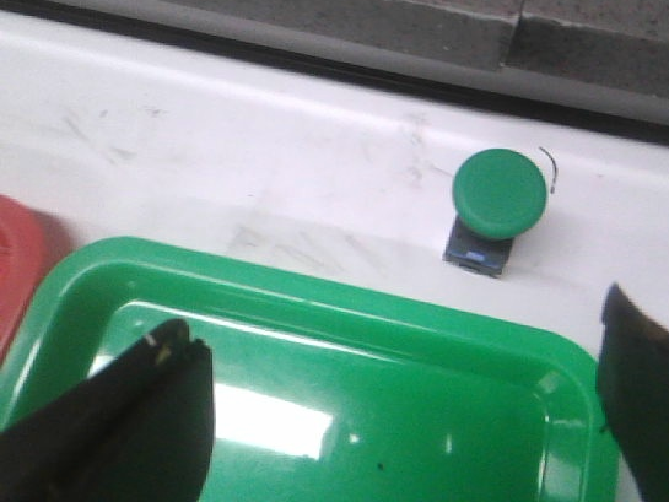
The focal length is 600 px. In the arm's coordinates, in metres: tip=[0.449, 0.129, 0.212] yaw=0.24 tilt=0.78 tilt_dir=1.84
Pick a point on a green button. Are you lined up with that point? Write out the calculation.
Green button: pixel (500, 192)
Spot straight below the gripper: (413, 421)
Offset right in the picture ≈ 0.038 m
Offset up in the picture ≈ 0.081 m
Picture right, in the arm's axes = (cos(yaw), sin(yaw)) = (cos(0.24), sin(0.24)) = (0.971, 0.238)
Picture up, in the arm's axes = (-sin(yaw), cos(yaw)) = (-0.238, 0.971)
Move = offset right * picture right + offset up * picture up = 0.038 * (0.971, 0.238) + 0.081 * (-0.238, 0.971) = (0.018, 0.088) m
New position = tip + move = (0.449, 0.129) + (0.018, 0.088) = (0.467, 0.217) m
Length of the move = sqrt(0.018^2 + 0.088^2) = 0.090 m
Lined up (within 0.02 m)? 0.090 >= 0.02, so no
